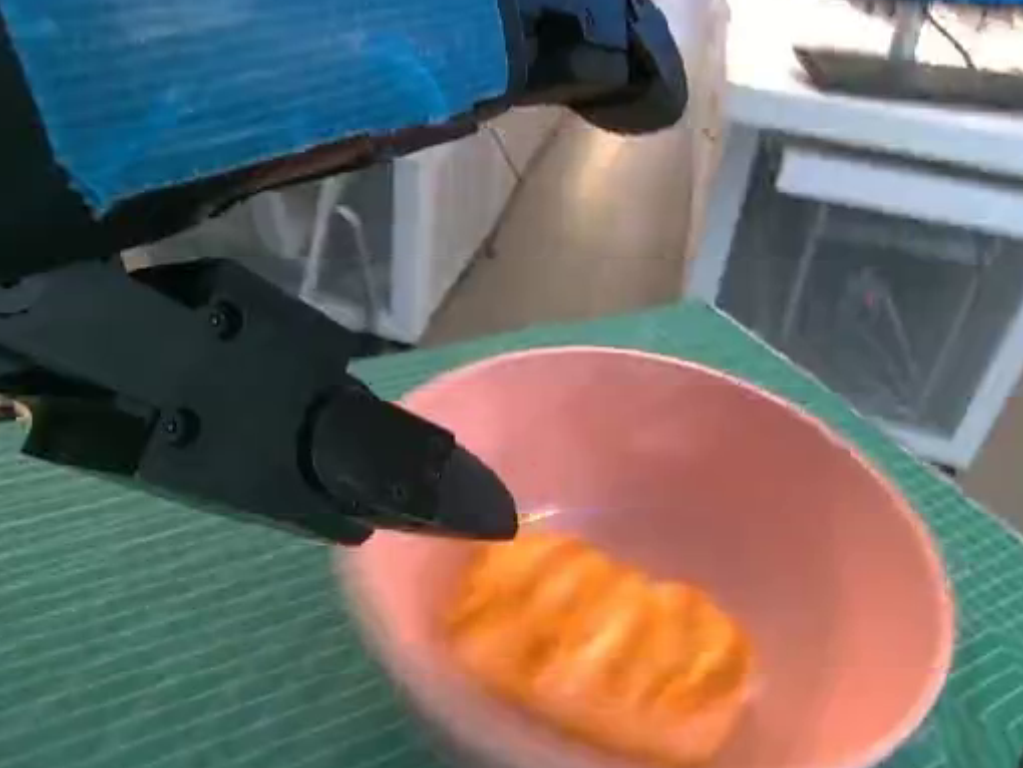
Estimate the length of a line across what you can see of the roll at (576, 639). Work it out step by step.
True size ≈ 9.6 cm
Edge pixels: (457, 592), (744, 707)
Size in pixels = √((744 − 457)² + (707 − 592)²) = 309 px
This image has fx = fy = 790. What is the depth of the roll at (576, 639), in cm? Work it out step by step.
Depth = focal length × true size / size in pixels = 790 × 9.6 / 309 = 24.5 cm
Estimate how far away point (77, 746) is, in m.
0.265
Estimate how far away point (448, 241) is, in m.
1.666
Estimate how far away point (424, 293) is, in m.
1.574
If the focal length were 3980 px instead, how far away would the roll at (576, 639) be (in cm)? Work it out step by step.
Depth = focal length × true size / size in pixels = 3980 × 9.6 / 309 = 123.7 cm
